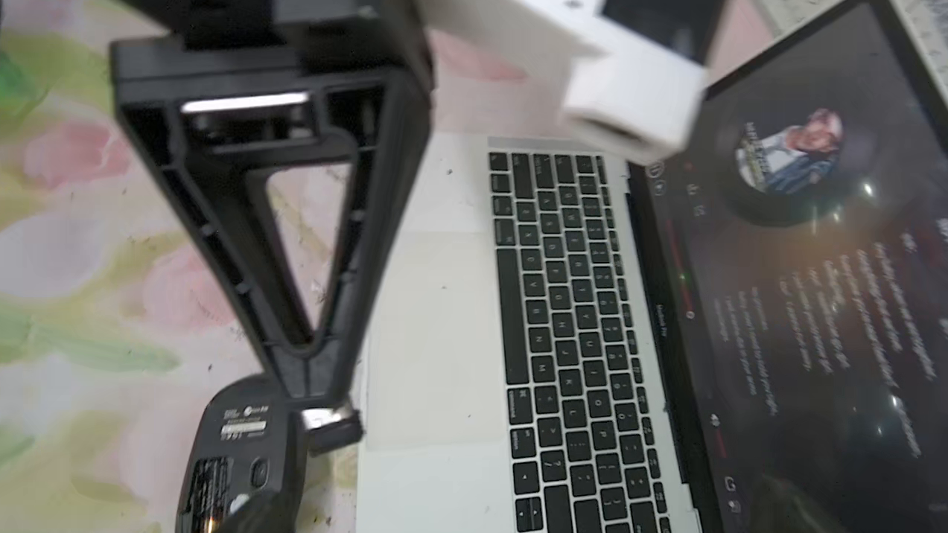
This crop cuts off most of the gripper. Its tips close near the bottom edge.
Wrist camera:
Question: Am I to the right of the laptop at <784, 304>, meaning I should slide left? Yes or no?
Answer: No

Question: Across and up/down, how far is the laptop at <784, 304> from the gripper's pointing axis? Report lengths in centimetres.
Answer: You'd move 16.4 centimetres right and 9.0 centimetres down.

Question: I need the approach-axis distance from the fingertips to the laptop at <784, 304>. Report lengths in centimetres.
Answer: 19.7 centimetres from the fingertips.

